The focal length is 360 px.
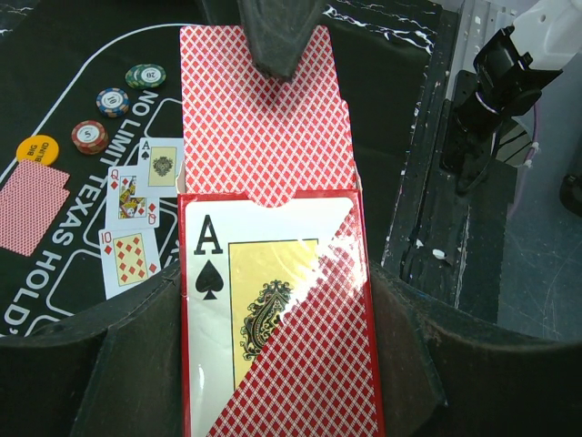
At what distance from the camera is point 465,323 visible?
0.08m

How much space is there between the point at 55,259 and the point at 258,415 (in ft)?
1.27

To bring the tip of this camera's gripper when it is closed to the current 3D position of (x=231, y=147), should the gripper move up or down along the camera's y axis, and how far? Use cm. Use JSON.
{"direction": "up", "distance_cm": 4.6}

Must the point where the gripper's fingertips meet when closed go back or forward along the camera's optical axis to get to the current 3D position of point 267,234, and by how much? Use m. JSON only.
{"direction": "back", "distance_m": 0.028}

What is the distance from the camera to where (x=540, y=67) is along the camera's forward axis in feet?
1.32

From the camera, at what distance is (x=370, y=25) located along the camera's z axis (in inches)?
23.85

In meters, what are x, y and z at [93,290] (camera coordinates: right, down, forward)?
(-0.214, 0.078, 0.395)

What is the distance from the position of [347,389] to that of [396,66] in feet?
2.04

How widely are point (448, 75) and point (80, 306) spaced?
2.085 feet

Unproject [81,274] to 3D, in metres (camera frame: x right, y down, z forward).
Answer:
(-0.230, 0.060, 0.400)

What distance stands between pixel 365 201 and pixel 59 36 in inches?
19.88

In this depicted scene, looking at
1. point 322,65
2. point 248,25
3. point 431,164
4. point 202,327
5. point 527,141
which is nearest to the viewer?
point 202,327

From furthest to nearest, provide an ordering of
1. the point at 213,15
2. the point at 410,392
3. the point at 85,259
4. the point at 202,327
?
the point at 85,259
the point at 213,15
the point at 202,327
the point at 410,392

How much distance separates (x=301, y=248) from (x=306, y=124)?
50mm

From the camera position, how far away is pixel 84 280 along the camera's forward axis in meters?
0.40

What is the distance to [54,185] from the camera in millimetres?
433

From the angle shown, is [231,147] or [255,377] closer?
[255,377]

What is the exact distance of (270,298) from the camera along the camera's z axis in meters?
0.12

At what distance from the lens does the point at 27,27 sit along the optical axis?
517 millimetres

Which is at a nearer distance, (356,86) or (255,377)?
(255,377)

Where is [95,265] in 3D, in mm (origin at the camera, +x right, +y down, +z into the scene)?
(-216, 50, 406)

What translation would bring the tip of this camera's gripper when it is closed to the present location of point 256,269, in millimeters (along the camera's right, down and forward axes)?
(-7, -2, -30)

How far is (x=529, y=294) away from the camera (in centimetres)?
45.9

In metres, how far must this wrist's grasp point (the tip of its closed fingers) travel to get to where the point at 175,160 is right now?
0.36

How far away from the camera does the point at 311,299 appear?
97mm

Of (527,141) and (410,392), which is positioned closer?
(410,392)

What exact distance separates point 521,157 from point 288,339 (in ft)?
1.90
